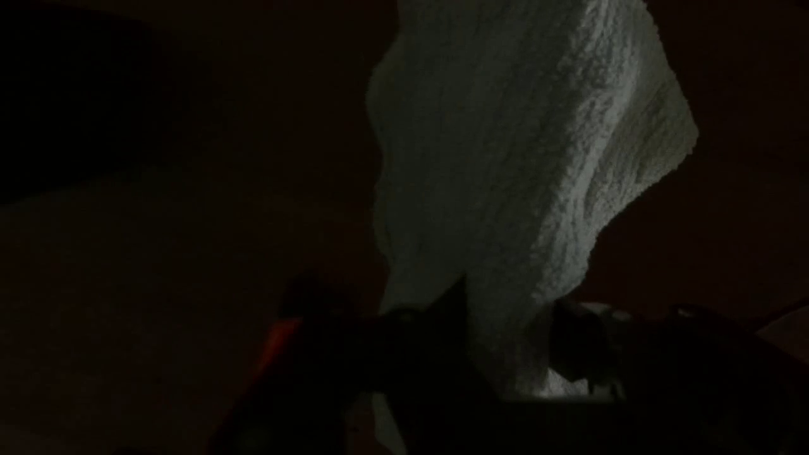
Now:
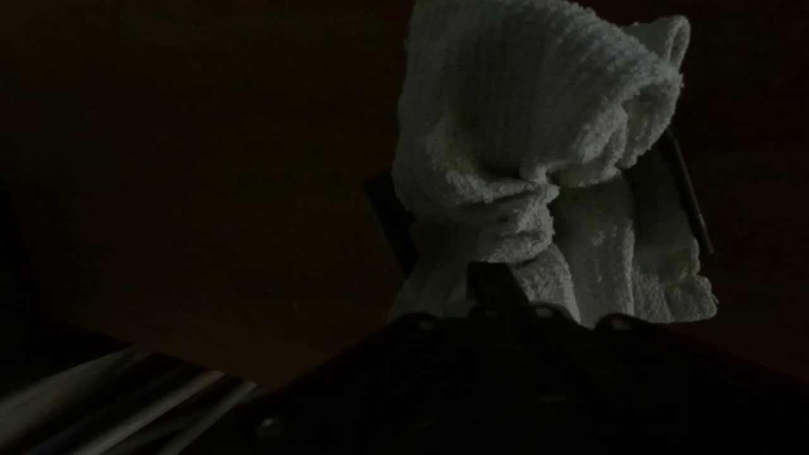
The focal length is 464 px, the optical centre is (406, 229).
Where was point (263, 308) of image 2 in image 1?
out of view
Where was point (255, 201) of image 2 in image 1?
out of view
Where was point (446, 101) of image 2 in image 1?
moved
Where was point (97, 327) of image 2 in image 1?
out of view
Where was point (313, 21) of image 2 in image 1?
out of view
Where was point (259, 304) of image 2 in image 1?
out of view
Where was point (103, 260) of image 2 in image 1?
out of view
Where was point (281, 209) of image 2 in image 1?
out of view
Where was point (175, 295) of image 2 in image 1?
out of view
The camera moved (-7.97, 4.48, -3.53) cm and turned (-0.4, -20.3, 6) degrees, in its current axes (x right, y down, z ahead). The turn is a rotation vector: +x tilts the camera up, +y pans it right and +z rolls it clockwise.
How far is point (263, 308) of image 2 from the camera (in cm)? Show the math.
In image 1: out of view, so can't triangulate
Depth by eye ≈ 48.7 cm
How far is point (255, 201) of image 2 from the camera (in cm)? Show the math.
In image 1: out of view, so can't triangulate
Depth by eye ≈ 43.8 cm
